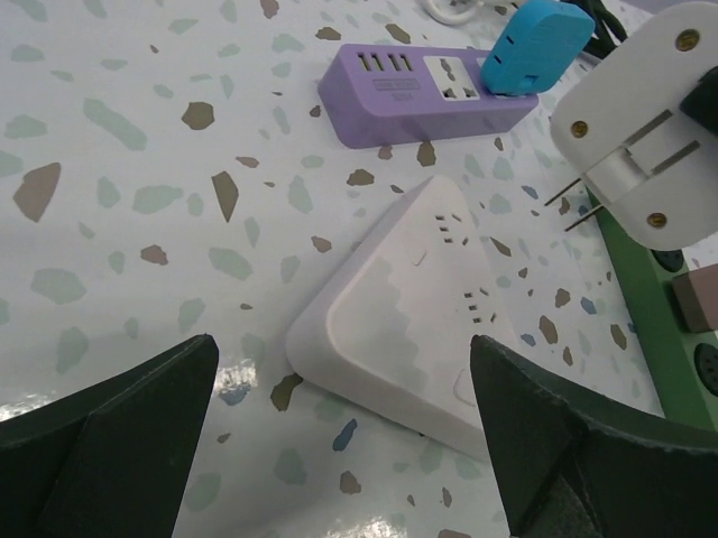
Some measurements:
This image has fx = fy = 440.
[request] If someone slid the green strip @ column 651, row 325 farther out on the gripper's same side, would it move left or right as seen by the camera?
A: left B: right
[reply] B
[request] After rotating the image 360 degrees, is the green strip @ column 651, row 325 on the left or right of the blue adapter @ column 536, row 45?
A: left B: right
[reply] B
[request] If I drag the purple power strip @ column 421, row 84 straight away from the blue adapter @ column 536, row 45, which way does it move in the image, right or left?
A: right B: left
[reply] B
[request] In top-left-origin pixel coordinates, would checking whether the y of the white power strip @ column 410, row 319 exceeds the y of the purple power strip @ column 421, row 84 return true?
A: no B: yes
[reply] B
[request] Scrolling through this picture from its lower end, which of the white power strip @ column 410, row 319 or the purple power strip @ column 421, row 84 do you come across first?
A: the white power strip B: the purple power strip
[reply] A
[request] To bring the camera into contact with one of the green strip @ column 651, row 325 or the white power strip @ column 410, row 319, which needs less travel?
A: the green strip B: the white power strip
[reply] B
